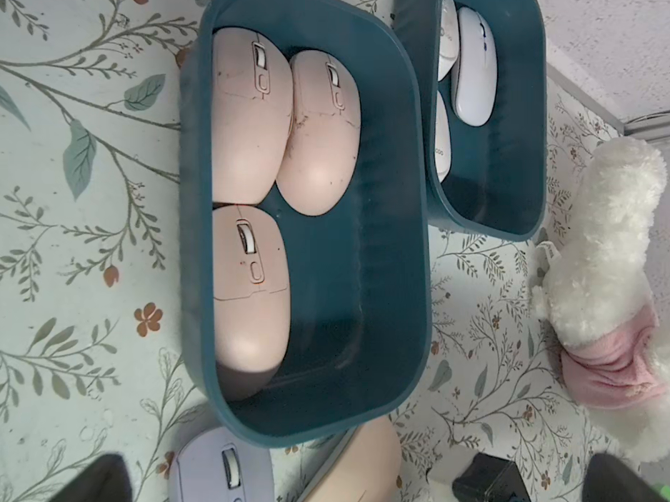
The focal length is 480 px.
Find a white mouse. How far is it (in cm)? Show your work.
Pixel: (475, 72)
Opposite edges: (470, 125), (480, 15)
Span in the image = √((480 − 470)² + (125 − 15)²) = 110 px
True span ≈ 10.9 cm
Depth = focal length × true span ÷ span in the image = 480 × 10.9 ÷ 110 = 47.6 cm
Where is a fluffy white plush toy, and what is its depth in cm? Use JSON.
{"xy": [632, 363], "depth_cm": 46.5}
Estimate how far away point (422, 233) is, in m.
0.344
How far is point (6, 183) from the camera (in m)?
0.240
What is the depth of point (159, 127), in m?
0.293
